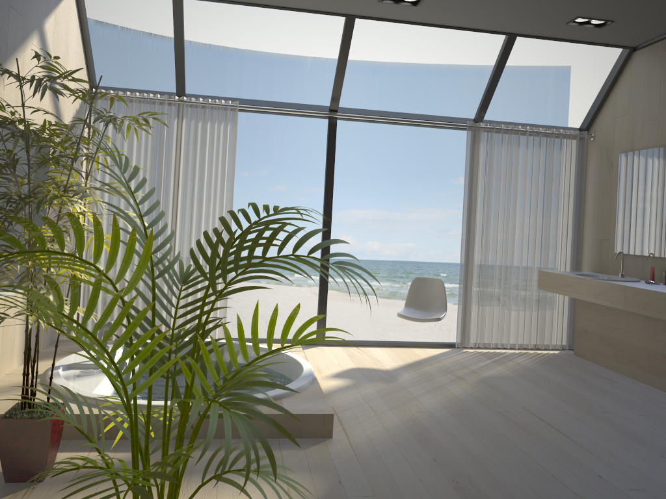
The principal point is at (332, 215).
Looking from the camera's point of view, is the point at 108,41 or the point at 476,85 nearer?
the point at 108,41

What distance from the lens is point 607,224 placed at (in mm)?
5195

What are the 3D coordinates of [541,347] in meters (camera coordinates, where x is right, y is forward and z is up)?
(1.95, 5.39, -1.25)

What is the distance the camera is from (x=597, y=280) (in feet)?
14.6

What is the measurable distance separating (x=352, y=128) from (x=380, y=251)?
3.43 m

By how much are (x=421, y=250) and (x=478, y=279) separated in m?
10.3

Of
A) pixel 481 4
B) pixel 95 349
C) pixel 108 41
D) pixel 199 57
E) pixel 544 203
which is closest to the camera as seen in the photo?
pixel 95 349

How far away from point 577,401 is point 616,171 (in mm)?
2243

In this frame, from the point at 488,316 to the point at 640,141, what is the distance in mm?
1994

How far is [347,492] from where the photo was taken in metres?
2.38

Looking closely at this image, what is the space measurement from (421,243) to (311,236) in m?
14.2

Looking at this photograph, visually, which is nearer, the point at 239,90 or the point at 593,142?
the point at 593,142

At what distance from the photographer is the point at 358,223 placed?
15570 mm

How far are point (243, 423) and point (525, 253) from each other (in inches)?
183

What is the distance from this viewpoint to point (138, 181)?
4.79 meters

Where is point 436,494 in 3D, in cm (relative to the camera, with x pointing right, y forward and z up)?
(43, 241, -117)

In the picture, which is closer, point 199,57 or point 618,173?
point 618,173

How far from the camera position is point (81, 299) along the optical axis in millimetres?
4730

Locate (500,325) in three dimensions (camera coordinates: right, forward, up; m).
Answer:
(1.55, 5.34, -1.02)

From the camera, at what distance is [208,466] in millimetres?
1417

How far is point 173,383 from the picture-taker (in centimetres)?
154

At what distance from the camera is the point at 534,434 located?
3.18 metres

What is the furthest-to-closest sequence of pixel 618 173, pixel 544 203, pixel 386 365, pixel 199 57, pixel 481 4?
pixel 199 57 → pixel 544 203 → pixel 618 173 → pixel 386 365 → pixel 481 4
